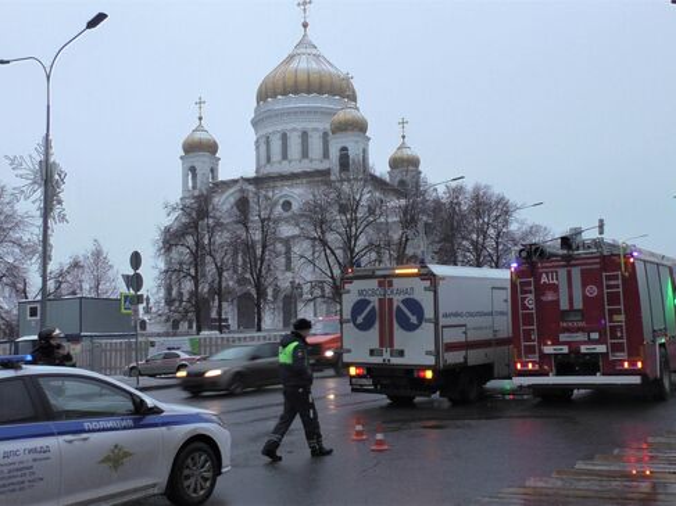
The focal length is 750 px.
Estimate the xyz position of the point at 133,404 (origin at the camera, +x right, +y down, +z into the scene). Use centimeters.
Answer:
(-186, 138, 688)

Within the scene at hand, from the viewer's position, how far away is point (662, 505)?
21.0ft

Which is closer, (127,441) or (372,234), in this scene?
(127,441)

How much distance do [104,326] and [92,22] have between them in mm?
13232

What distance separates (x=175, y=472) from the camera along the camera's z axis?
7.12 metres

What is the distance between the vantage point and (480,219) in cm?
5393

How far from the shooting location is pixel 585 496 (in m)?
6.81

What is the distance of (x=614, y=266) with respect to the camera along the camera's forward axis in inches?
535

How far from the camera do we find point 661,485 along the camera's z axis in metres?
7.10

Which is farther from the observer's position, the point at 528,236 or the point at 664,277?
the point at 528,236

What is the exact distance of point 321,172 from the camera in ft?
235

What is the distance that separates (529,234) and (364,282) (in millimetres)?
50471

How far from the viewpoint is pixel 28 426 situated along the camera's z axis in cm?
590

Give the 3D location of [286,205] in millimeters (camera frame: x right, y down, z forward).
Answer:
(-4945, -4560, 72436)

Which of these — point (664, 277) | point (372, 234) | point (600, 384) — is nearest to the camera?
point (600, 384)

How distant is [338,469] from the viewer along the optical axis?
8.86m

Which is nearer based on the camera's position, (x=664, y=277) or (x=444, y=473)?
(x=444, y=473)

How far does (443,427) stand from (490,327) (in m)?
4.61

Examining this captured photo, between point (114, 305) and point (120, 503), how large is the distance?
24967mm

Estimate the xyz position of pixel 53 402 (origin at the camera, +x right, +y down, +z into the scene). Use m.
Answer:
(-2.32, 1.22, 6.19)

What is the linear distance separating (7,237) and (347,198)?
2150cm

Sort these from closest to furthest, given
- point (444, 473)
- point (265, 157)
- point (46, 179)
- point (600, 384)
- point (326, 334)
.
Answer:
point (444, 473) → point (600, 384) → point (46, 179) → point (326, 334) → point (265, 157)

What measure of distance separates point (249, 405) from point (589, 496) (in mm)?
11292
